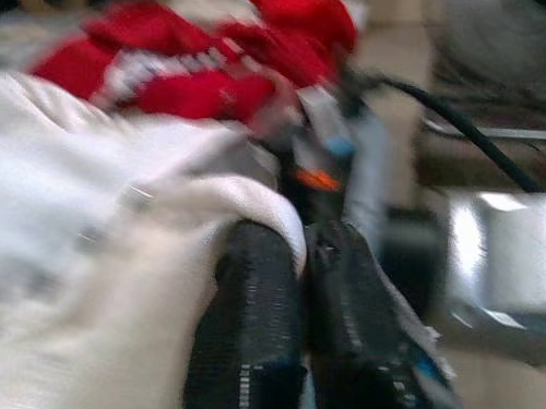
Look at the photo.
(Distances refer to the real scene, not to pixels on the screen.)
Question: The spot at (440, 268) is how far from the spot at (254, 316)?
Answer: Roughly 5.0 in.

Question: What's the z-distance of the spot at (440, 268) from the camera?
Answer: Roughly 6.7 in.

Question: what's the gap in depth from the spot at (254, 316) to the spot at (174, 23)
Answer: Roughly 20.9 in.

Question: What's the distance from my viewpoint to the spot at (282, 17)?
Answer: Roughly 26.0 in.

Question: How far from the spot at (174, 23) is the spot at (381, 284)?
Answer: Roughly 23.6 in.

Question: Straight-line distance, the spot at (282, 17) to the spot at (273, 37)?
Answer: Roughly 7.5 in.

